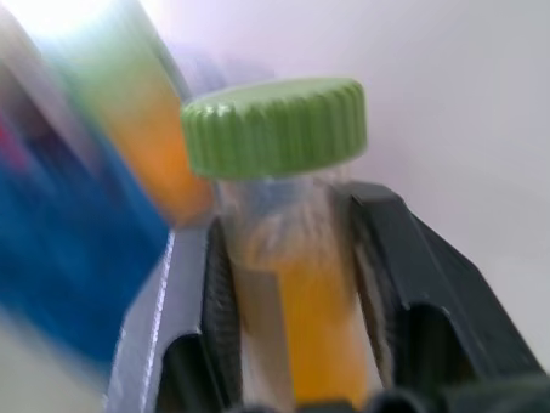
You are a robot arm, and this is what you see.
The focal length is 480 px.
**Question:** Guess how far the point at 306,352 is from the lens. I need it in cm.
**Answer:** 8.9 centimetres

**Question:** Please determine how far apart the green cap at 273,125 and the point at 219,262 are. I need it in cm.
**Answer:** 2.5 centimetres

**Question:** Now find how far the point at 287,375 is from the point at 219,220. I need it in cm.
**Answer:** 3.2 centimetres

**Question:** What is the distance between the camera and the green cap at 273,125 in cm?
**Answer:** 7.2 centimetres

**Question:** Find the depth of the point at 287,375. I need it in cm.
**Answer:** 9.0 centimetres

**Question:** Give the depth of the point at 219,220 relative to the camera. I need it in cm.
**Answer:** 8.6 centimetres

**Question:** Could you estimate how far the point at 381,202 is from the camera in cm?
**Answer:** 8.4 centimetres

